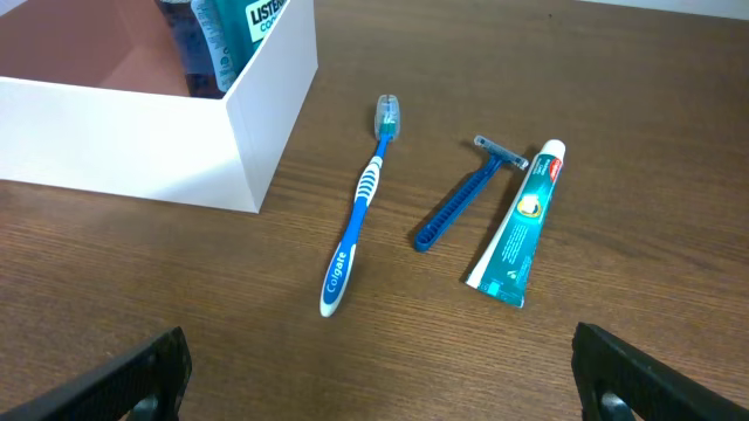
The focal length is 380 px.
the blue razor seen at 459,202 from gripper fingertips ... 19.0 cm
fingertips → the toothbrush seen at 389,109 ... 24.2 cm
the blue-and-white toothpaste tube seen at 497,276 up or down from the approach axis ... down
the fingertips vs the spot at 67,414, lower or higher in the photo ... higher
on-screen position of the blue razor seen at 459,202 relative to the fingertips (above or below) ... above
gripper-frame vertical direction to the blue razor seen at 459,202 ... down
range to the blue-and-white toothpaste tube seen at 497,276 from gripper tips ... 15.7 cm
